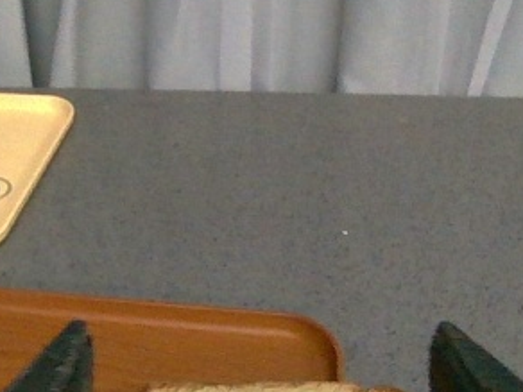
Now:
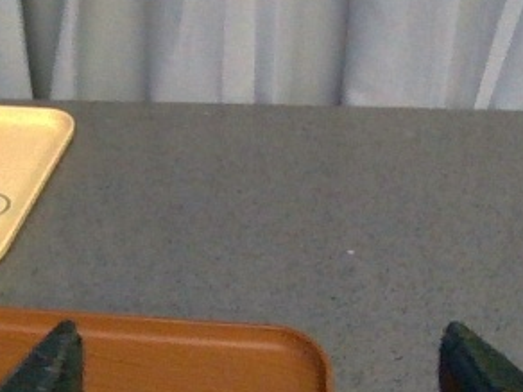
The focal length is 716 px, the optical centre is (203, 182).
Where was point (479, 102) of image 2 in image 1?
[472, 89]
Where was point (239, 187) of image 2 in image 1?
[236, 171]
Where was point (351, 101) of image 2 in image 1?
[347, 88]
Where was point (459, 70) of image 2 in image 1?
[453, 57]
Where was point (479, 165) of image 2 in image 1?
[472, 150]
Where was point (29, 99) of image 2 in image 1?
[29, 86]
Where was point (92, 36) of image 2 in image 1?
[91, 25]
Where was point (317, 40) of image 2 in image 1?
[313, 28]
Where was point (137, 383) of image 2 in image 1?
[136, 359]
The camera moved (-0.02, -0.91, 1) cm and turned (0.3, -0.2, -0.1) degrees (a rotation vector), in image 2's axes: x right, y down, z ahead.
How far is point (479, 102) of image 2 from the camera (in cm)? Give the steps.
Same point in image 1: (472, 89)
Lens distortion: small
Corrected for the turn = (472, 89) rotated by (-0.3, 0.2, 0.1) degrees = (475, 93)
Shift in y = 93 − 102 = -9 px, too small to triangulate
Estimated depth ≈ 64.6 cm
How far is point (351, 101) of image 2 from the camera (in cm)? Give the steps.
Same point in image 1: (347, 88)
Lens distortion: small
Corrected for the turn = (347, 88) rotated by (-0.3, 0.2, 0.1) degrees = (350, 92)
Shift in y = 92 − 101 = -9 px, too small to triangulate
Estimated depth ≈ 66.5 cm
